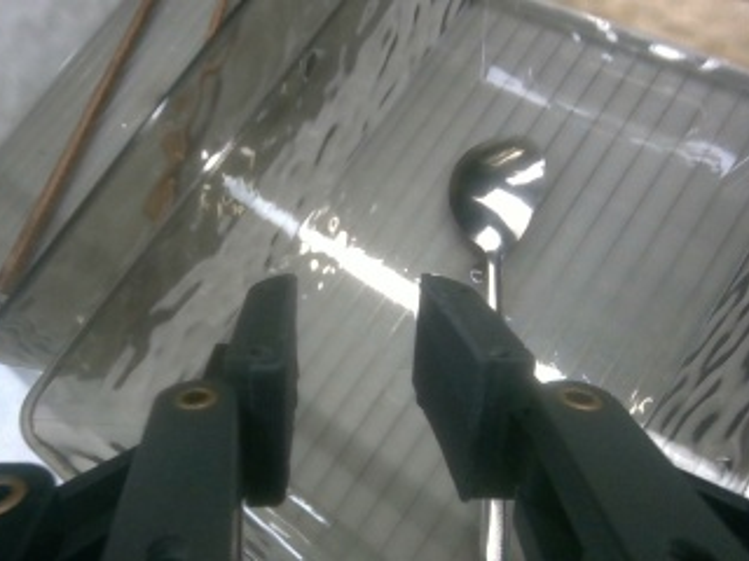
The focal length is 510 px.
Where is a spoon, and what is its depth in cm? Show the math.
Position in the image: (499, 171)
Opposite edges: (451, 202), (525, 230)
Apparent size = √((525 - 451)² + (230 - 202)²) = 79 px
Real size ≈ 3.1 cm
Depth = focal length · real size / apparent size = 510 · 3.1 / 79 = 20.0 cm
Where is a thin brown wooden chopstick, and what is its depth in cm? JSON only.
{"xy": [50, 195], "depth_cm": 25.6}
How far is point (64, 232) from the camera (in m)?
0.160
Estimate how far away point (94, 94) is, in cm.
27.5
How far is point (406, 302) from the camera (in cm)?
20.6
